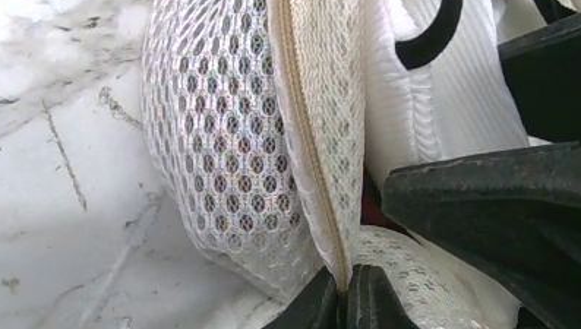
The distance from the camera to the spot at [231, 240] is 14 cm.
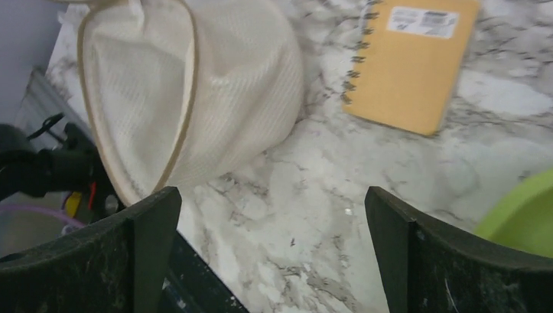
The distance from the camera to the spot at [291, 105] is 29 cm.
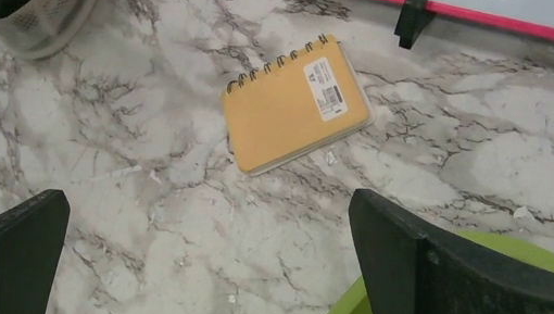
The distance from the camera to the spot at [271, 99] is 37 cm.
